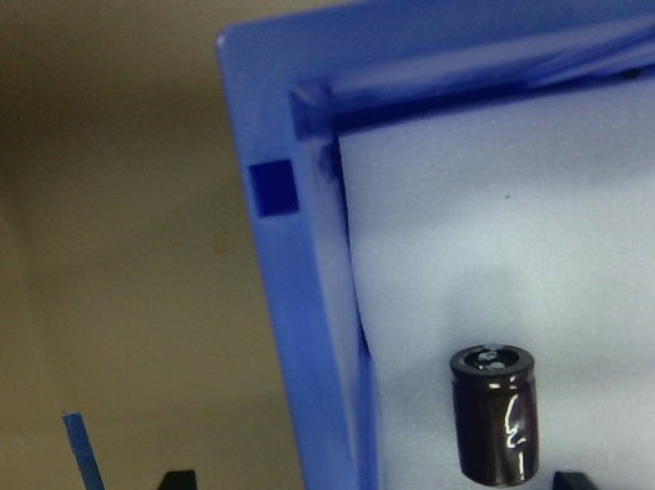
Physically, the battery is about 5.0 cm in length.
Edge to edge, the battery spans 2.7 cm.
